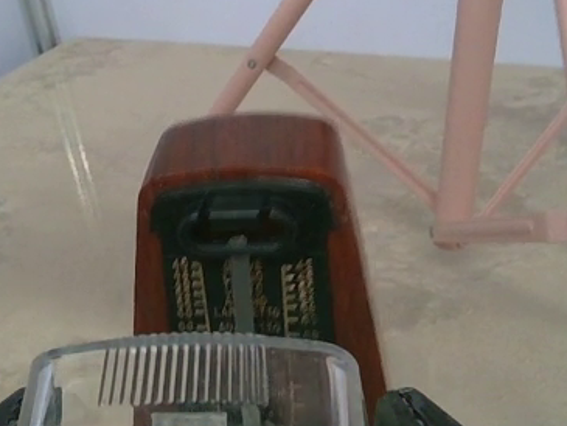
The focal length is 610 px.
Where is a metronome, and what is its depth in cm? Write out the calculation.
Pixel: (249, 243)
Opposite edges: (135, 265), (364, 265)
Apparent span = 364 - 135 = 229 px
Physical span ≈ 4.4 cm
Distance = focal length · physical span / apparent span = 610 · 4.4 / 229 = 11.7 cm
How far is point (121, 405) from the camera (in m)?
0.077
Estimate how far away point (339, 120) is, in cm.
35.3
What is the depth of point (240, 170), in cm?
10.9
